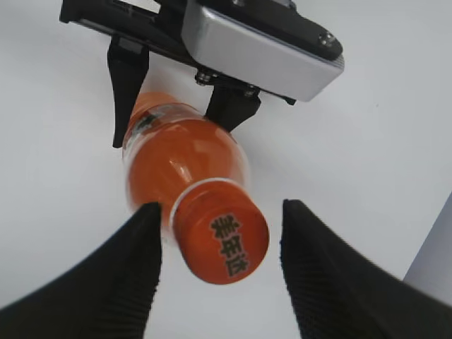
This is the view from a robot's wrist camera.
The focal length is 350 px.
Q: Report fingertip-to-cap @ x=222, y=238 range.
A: 10mm
